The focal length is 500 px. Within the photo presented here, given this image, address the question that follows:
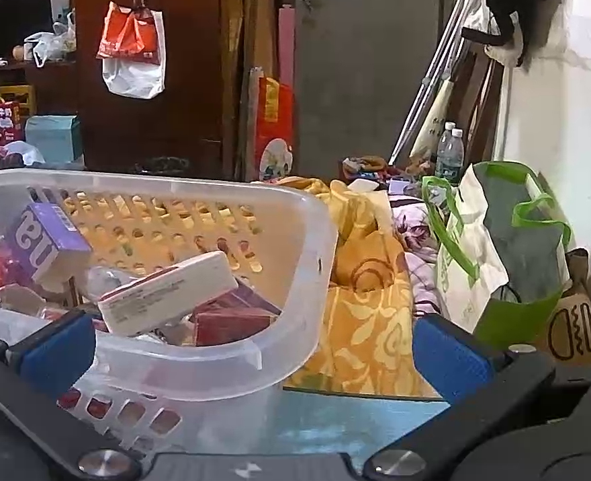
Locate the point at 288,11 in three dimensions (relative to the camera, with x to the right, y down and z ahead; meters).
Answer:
(-0.024, -1.203, 2.459)

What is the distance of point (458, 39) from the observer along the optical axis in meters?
1.617

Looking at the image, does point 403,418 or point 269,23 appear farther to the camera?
point 269,23

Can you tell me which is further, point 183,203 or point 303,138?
point 303,138

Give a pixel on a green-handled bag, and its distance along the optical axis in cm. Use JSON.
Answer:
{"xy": [504, 260], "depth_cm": 67.7}

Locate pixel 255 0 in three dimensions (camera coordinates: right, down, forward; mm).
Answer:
(-195, -1242, 2387)

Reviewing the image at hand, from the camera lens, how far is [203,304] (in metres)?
0.256

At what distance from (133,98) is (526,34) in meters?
1.885

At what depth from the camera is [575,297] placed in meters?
0.852

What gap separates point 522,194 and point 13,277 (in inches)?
29.53

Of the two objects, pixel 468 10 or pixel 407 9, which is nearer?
pixel 468 10

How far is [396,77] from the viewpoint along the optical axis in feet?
8.248

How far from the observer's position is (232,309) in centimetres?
25.5

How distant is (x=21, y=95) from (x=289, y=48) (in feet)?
4.915

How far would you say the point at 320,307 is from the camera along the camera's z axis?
0.708ft

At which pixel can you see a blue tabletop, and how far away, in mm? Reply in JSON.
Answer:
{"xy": [315, 421], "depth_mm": 313}

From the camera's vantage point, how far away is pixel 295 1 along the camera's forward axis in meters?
2.394

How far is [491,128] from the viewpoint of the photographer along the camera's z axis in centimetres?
143.0

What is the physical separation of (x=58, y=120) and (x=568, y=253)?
7.834 feet

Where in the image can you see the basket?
(295, 233)
